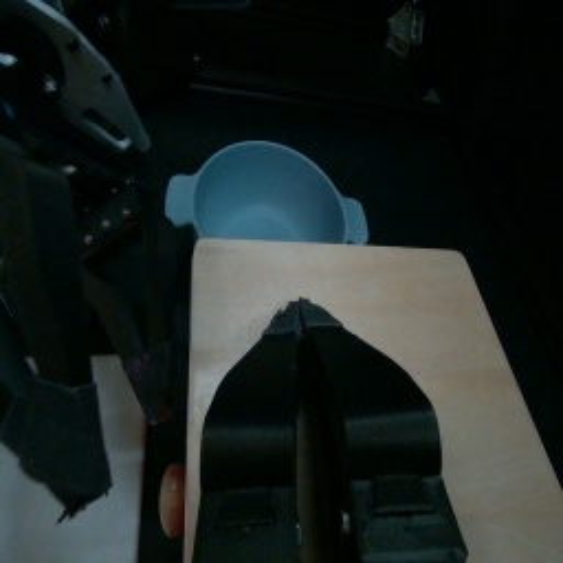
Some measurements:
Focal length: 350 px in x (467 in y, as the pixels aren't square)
The picture puts the spot at pixel column 284, row 372 at a depth of 91 mm.
The depth at the spot at pixel column 427, row 416 is 73 mm.
When the spot at pixel column 370, row 533 and the spot at pixel column 306, row 339 are compared by distance to the camera, the closer is the spot at pixel column 370, row 533.
The distance from the camera to the spot at pixel column 214, row 456 is 72 mm.
Relative to the camera, the spot at pixel column 227, row 520 sits at a depth of 69 mm.
distance from the spot at pixel column 227, row 520 to the spot at pixel column 227, row 392 is roughly 21 mm
Seen from the camera, the spot at pixel column 227, row 392 lies at a depth of 83 mm.
